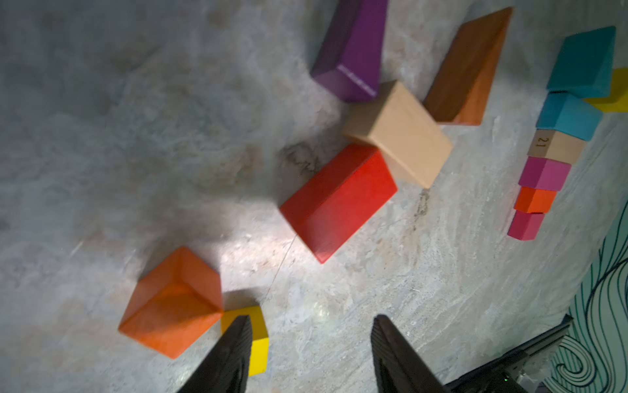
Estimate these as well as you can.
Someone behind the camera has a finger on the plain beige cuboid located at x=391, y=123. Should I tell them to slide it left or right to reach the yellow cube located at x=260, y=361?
left
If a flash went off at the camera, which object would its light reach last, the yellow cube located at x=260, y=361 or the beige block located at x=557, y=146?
the beige block
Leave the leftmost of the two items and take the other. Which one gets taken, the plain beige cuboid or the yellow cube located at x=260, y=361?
the plain beige cuboid
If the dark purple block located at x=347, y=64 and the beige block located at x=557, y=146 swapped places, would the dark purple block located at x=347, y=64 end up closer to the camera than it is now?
no
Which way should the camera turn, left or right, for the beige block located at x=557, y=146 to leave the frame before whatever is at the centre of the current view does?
left
